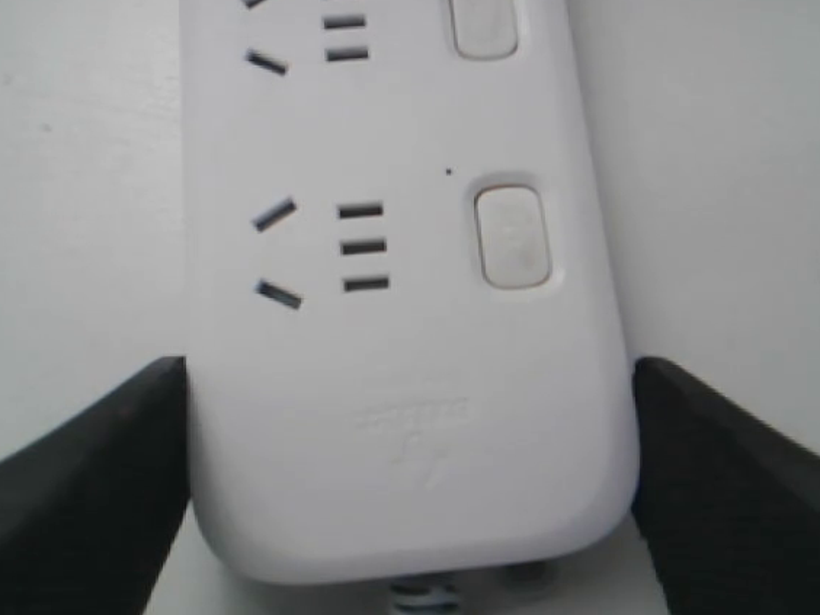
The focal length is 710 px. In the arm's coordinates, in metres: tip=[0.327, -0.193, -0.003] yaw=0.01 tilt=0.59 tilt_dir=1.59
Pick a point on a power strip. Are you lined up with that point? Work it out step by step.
Power strip: at (404, 297)
Going straight down, the gripper lands at: (418, 439)
Error right in the image: about -0.003 m
Error up in the image: about 0.021 m
Image right, in the arm's axes = (cos(yaw), sin(yaw)) = (cos(0.01), sin(0.01)) = (1.000, 0.010)
Image up, in the arm's axes = (-sin(yaw), cos(yaw)) = (-0.010, 1.000)
Move = error right * image right + error up * image up = -0.003 * (1.000, 0.010) + 0.021 * (-0.010, 1.000) = (-0.003, 0.021) m
Goal = tip + move = (0.327, -0.193) + (-0.003, 0.021) = (0.324, -0.172) m
Length of the move = sqrt((-0.003)^2 + 0.021^2) = 0.021 m
Lined up (within 0.02 m)? 0.021 >= 0.02, so no
